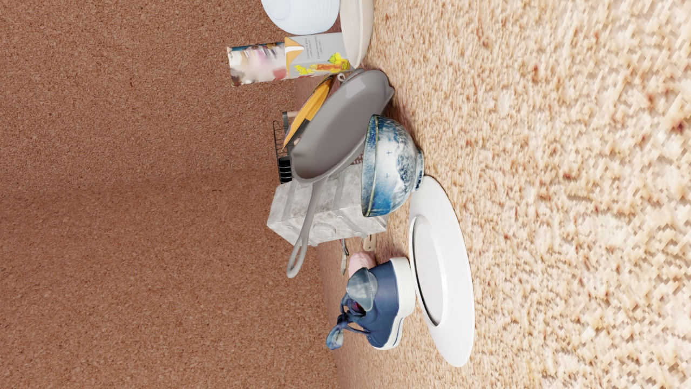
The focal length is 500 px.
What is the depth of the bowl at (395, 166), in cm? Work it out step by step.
Endpoints: (385, 117), (379, 216)
Actual size ~ 11.1 cm
Size in pixels = sqrt((385 - 379)**2 + (216 - 117)**2) = 99 px
Depth = focal length * actual size / size in pixels = 500 * 11.1 / 99 = 56.1 cm
